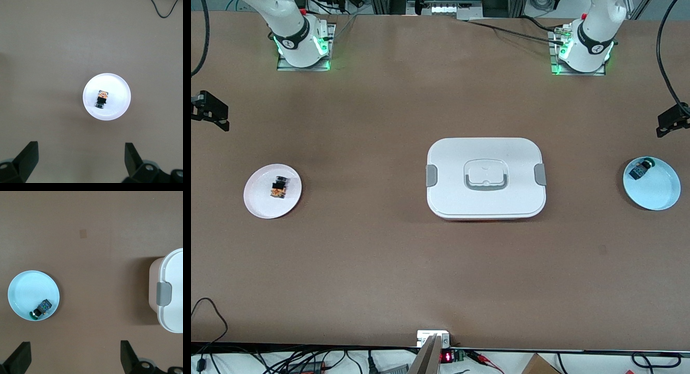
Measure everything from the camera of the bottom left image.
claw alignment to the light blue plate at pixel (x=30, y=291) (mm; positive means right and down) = [-195, -12]
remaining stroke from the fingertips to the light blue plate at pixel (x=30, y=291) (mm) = 392
